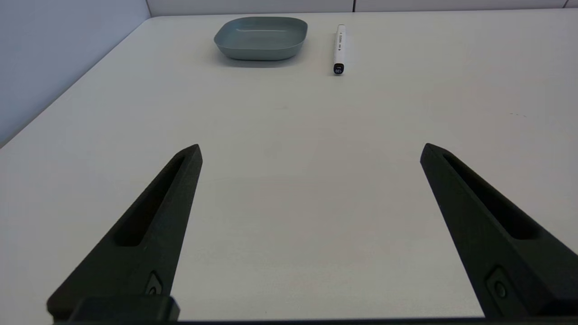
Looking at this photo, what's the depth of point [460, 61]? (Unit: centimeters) Around 40.8 centimetres.
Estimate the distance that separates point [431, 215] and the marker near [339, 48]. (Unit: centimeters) That's roughly 27.9 centimetres.
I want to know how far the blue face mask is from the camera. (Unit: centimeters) The camera can't see the blue face mask from here.
